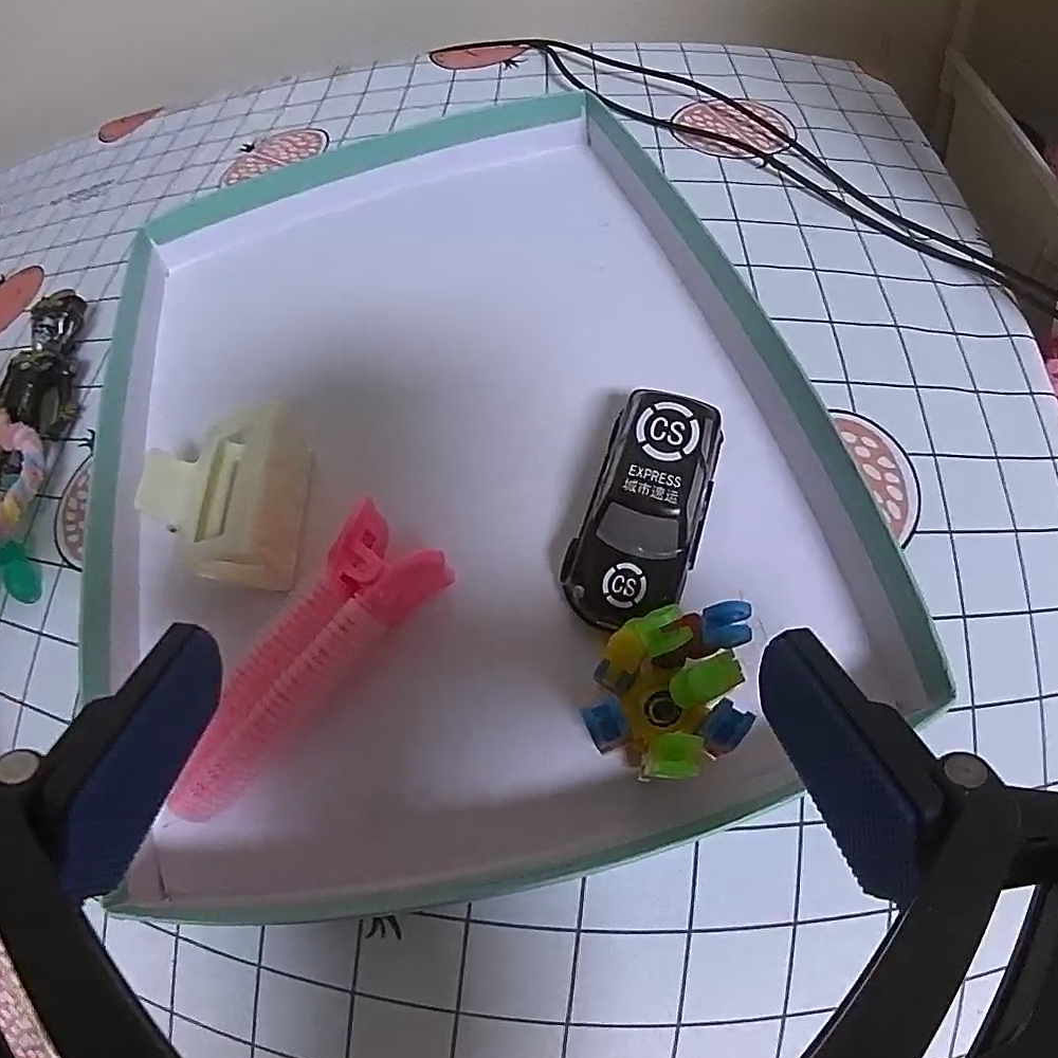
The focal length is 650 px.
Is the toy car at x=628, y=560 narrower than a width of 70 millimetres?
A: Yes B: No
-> A
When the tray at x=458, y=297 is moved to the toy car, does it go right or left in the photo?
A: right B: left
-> A
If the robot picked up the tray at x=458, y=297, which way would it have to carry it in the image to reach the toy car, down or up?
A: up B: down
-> B
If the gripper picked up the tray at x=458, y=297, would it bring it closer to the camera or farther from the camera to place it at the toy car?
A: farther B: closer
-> B
